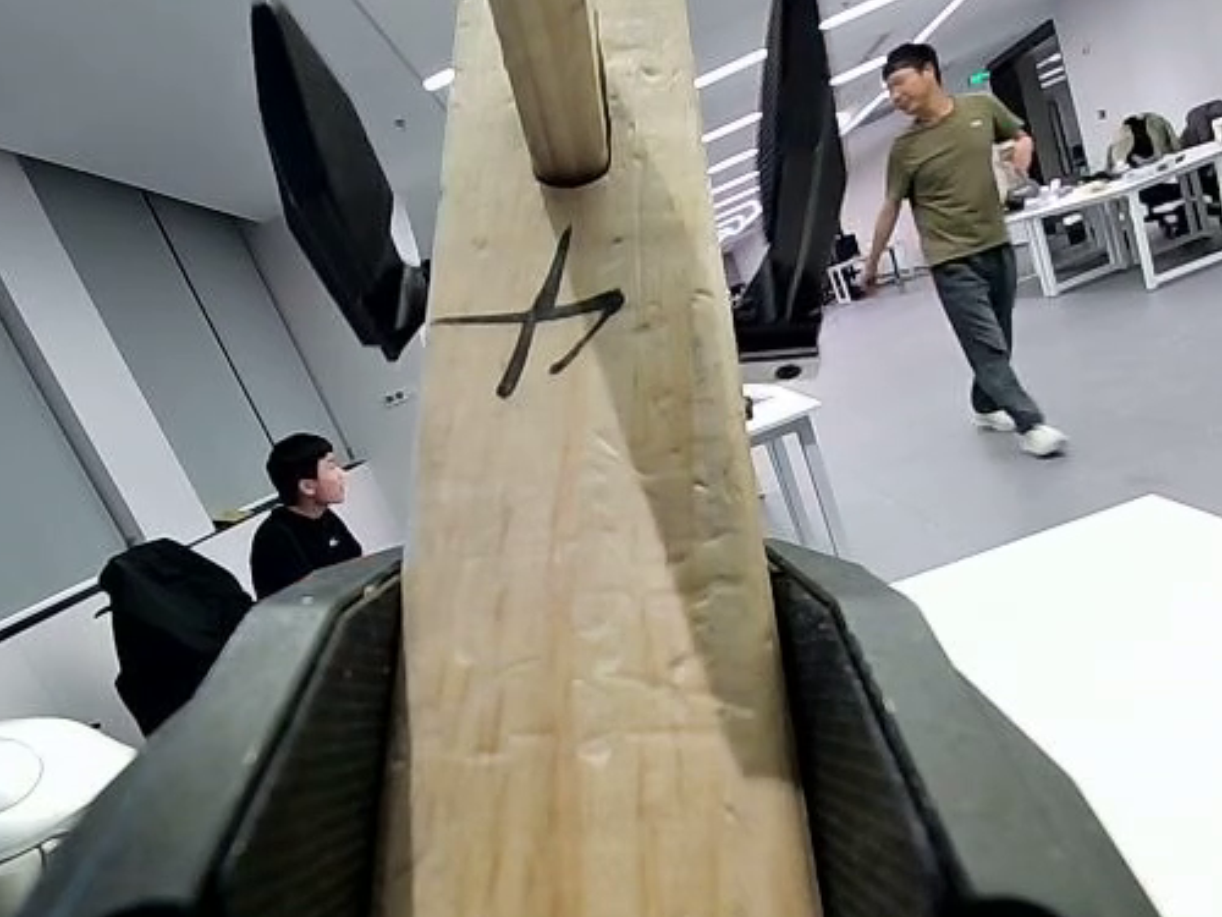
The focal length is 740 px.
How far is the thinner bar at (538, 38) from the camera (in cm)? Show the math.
Physical size ≈ 1.1 cm
Endpoints: (501, 46), (595, 27)
Apparent size = √((595 − 501)² + (46 − 27)²) = 96 px
Depth = focal length × physical size ÷ apparent size = 740 × 1.1 ÷ 96 = 8.5 cm
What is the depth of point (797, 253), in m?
0.137
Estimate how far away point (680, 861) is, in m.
0.069
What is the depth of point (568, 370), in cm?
9.3
